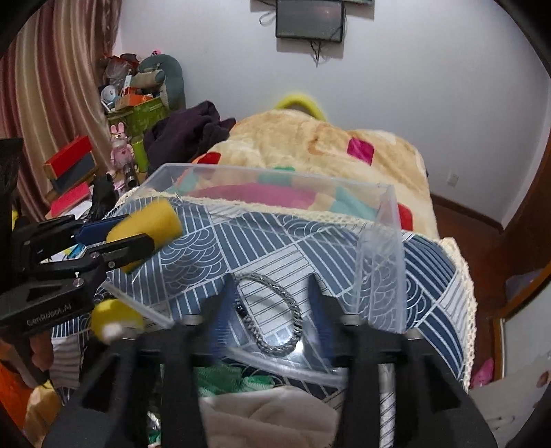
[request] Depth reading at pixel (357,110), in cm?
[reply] 114.2
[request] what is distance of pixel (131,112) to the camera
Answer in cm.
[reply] 106.8
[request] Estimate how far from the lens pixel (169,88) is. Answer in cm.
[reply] 119.7
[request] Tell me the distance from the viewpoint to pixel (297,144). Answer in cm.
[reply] 59.3
